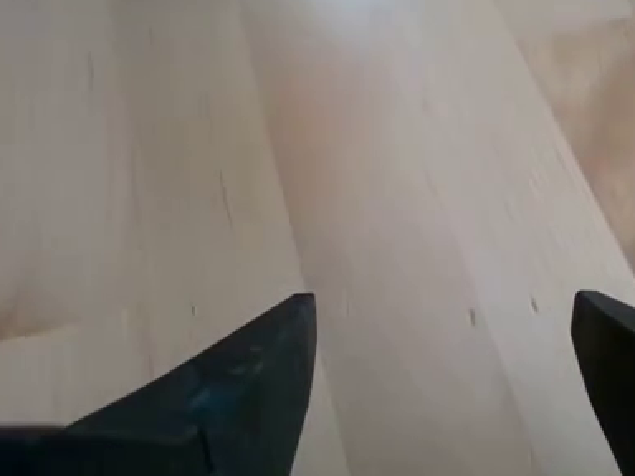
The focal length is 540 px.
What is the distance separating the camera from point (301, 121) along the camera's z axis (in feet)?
0.614

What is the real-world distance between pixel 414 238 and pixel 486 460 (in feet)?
0.215

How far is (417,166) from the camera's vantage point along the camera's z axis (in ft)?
0.568

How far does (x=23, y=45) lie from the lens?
0.222 meters

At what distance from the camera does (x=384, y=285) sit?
0.159m

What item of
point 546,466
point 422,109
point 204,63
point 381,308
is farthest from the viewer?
point 204,63

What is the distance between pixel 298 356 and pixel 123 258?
10.3cm

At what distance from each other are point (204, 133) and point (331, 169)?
47mm

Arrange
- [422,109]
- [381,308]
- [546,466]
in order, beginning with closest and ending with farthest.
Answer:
[546,466] → [381,308] → [422,109]

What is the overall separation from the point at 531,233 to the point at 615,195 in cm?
3.1

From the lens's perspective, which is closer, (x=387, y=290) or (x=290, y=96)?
(x=387, y=290)

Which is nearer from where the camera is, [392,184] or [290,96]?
[392,184]

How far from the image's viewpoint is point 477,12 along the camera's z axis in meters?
0.195

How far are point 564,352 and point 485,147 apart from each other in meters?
0.070

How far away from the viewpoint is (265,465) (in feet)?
0.258

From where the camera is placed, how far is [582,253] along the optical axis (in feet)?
0.499

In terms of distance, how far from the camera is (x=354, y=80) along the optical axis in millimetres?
191

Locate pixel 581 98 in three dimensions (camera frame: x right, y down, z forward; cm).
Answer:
(9.0, -4.8, 17.3)

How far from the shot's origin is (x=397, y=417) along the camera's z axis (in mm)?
144

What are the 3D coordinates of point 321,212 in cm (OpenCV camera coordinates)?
(0.2, -0.8, 17.2)

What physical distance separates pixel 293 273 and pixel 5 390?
3.42 inches

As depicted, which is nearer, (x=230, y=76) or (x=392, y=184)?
(x=392, y=184)

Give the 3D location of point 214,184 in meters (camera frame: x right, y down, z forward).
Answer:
(-0.033, -0.018, 0.183)
